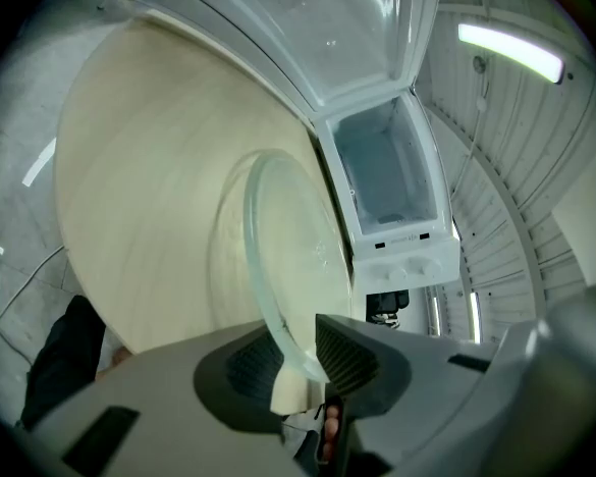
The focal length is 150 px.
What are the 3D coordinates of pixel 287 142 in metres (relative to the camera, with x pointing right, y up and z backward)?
(-0.015, 0.143, -0.207)

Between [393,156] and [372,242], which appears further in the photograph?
[393,156]

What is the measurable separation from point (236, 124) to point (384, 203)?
57.1cm

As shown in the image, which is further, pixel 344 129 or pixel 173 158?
pixel 344 129

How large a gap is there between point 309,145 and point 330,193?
122 mm

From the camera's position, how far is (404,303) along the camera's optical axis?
1.673m

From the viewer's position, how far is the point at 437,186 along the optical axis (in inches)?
9.78

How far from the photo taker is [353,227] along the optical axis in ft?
1.137

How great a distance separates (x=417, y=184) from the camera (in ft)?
1.266

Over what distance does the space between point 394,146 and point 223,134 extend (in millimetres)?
567

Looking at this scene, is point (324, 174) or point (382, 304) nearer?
point (324, 174)

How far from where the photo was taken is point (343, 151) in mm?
521

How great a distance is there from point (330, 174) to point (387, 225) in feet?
0.610

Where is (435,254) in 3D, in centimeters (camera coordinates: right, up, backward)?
(29.1, -3.3, -26.1)

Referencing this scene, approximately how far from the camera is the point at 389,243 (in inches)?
12.72

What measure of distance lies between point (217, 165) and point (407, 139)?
496 mm

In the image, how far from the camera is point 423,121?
0.219 meters

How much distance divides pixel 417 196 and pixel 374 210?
0.176 m

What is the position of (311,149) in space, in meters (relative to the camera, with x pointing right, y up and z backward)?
(0.029, 0.196, -0.310)

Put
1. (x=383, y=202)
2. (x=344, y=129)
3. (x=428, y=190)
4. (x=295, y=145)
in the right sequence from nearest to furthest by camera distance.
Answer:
(x=295, y=145) → (x=428, y=190) → (x=344, y=129) → (x=383, y=202)

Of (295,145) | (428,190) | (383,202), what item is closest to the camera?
(295,145)

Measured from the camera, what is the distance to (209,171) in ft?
0.279

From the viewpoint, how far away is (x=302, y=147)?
259 mm
